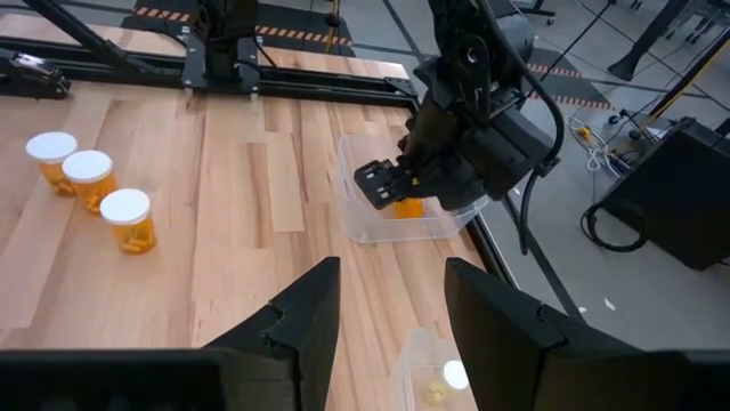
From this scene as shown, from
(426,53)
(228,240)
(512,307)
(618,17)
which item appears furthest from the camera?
(618,17)

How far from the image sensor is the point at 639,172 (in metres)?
1.975

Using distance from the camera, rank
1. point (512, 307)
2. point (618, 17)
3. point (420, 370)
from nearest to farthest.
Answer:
point (512, 307) → point (420, 370) → point (618, 17)

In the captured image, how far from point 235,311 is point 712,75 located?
5449 millimetres

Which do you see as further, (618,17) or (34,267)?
(618,17)

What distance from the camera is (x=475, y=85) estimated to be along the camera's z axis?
1.046ft

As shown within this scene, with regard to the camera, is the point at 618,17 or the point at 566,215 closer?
the point at 566,215

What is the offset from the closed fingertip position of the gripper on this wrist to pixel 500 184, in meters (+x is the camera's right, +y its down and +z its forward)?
(0.119, -0.041, 0.240)

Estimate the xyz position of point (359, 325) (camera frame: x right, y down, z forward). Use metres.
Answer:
(-0.003, 0.138, 0.430)

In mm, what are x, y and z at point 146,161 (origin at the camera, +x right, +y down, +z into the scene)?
(-300, -64, 509)

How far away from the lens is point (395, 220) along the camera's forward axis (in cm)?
48.7

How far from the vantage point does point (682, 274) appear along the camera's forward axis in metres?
1.975

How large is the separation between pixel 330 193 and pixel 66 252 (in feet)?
1.060

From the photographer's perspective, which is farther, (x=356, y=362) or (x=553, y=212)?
(x=553, y=212)

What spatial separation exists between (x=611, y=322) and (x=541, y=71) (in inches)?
93.40

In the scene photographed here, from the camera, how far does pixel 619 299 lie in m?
1.743

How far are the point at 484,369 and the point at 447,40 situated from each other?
303mm

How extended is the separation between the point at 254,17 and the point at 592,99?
11.100ft

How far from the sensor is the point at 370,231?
0.497m

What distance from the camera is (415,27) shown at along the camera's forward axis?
3.221 meters

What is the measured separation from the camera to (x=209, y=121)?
591 millimetres

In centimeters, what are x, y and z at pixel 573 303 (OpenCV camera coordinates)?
(94.8, 43.0, 165.3)

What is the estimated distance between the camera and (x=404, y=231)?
0.512m

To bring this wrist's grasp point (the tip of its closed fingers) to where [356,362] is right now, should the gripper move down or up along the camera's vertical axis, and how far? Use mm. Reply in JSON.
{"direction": "down", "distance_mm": 150}

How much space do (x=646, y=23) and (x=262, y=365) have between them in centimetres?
662.2

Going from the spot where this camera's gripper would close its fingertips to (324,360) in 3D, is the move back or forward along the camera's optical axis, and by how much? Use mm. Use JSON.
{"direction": "back", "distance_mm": 29}

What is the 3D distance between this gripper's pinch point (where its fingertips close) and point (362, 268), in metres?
0.378
